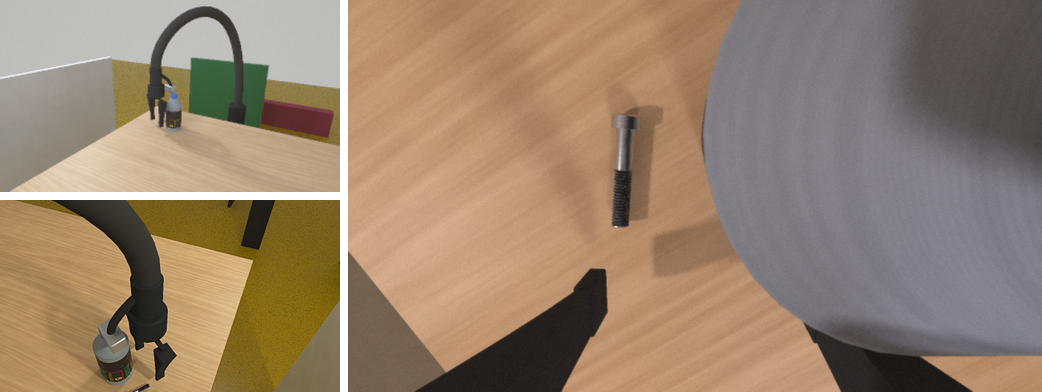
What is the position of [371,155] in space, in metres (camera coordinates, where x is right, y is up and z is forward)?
(-0.145, 0.018, 0.154)

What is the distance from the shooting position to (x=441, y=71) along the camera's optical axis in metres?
0.15

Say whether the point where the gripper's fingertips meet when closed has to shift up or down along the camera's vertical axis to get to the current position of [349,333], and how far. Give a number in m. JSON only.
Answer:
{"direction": "down", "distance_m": 0.127}

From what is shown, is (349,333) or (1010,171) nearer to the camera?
(1010,171)

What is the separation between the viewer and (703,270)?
161 mm

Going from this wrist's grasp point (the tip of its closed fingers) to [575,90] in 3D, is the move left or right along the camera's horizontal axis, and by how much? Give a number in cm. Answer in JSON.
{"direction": "left", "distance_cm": 5.5}

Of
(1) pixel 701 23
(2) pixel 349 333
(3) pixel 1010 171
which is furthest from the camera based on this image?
(2) pixel 349 333

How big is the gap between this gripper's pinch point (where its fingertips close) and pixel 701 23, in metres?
0.11

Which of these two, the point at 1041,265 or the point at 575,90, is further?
the point at 575,90

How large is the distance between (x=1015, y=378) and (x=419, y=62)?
1.026 feet

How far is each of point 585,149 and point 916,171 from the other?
14.3 cm

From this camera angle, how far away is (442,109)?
150 millimetres

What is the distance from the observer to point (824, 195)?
3.3 centimetres

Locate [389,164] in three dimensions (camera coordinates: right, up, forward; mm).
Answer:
(-137, 14, 154)

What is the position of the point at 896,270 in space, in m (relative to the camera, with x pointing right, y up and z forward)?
(0.018, -0.007, 0.031)

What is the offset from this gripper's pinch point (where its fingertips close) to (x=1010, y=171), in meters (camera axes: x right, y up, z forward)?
(0.016, 0.041, -0.116)

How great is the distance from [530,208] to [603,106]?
2.27 inches

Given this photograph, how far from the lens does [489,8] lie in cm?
14.3

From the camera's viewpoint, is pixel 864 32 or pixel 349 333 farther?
pixel 349 333

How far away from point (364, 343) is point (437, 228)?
42.2cm

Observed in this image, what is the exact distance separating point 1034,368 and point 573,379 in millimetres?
226

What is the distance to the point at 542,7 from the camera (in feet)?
0.47

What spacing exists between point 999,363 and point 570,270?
0.692 feet

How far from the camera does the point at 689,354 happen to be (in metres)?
0.17

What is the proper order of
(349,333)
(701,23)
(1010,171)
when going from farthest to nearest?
(349,333) → (701,23) → (1010,171)

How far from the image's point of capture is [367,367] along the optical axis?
412 millimetres

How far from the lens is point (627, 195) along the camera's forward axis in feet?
0.48
